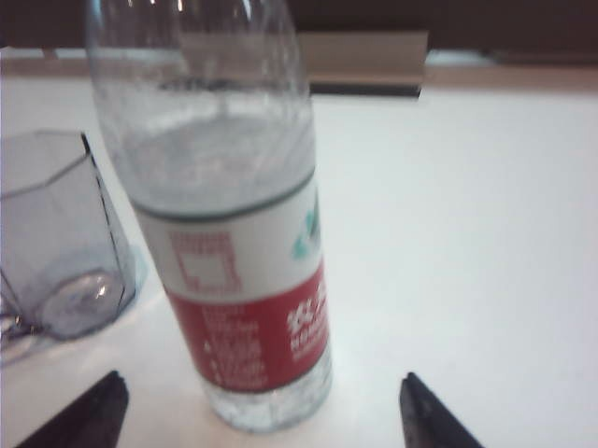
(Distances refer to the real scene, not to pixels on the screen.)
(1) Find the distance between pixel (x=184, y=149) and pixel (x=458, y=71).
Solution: 564 mm.
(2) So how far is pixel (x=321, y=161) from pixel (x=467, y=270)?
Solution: 187 mm.
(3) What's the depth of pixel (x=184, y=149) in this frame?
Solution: 121 mm.
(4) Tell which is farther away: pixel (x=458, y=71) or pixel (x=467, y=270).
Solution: Pixel (x=458, y=71).
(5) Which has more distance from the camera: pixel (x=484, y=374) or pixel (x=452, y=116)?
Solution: Pixel (x=452, y=116).
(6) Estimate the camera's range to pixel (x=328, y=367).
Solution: 203 mm.
